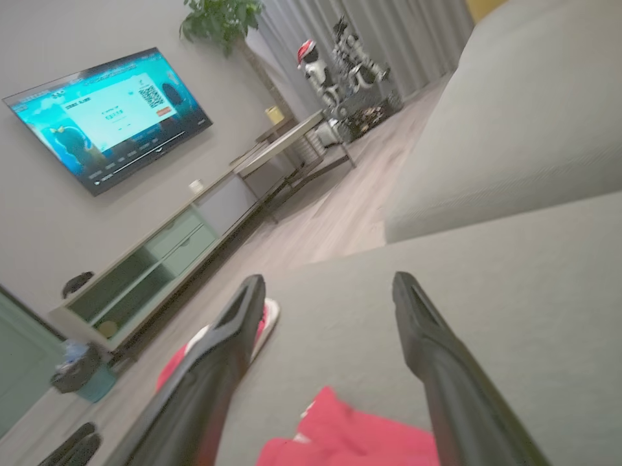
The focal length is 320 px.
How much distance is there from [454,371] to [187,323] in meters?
2.034

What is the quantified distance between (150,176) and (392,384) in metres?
2.715

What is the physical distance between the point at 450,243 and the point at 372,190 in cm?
147.9

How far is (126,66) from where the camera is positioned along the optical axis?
2.540 meters

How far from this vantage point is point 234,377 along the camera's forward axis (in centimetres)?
7.7

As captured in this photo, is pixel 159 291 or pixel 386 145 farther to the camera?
pixel 386 145

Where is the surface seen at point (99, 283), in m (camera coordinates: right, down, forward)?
(-1.333, 0.318, 2.026)

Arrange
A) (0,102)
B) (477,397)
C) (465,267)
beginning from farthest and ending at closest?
(0,102)
(465,267)
(477,397)

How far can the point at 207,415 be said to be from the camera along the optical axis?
0.206 feet

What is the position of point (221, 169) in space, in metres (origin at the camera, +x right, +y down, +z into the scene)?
(-0.819, -0.579, 3.012)

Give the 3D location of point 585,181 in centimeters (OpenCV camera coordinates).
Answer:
(35.0, -6.7, 39.0)

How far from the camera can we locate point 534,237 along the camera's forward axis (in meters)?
0.273

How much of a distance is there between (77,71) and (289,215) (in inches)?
70.49

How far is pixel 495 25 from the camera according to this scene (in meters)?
1.550

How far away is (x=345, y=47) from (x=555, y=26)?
8.869 feet

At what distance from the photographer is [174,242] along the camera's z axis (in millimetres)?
2212

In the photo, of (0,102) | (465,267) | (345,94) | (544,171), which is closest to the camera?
(465,267)

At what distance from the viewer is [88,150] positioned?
223.5cm

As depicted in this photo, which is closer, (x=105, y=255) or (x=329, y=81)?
(x=105, y=255)

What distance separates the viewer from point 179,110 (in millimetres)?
2777

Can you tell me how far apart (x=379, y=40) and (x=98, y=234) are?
10.413ft

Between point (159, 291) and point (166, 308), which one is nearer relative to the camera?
point (159, 291)

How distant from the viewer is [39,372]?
199.3 centimetres
